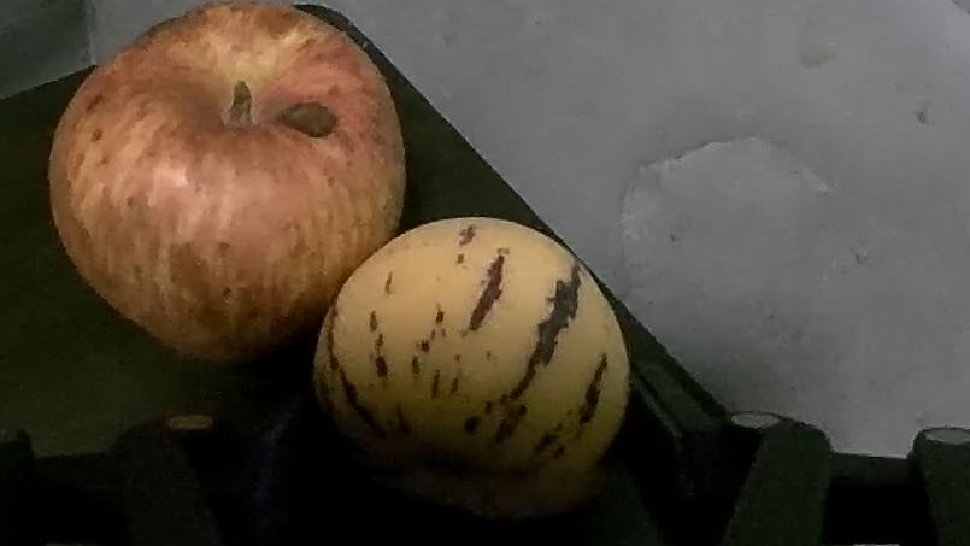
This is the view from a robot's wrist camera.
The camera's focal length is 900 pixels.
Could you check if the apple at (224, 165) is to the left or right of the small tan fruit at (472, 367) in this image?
left

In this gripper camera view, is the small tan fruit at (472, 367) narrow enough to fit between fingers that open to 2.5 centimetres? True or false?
false

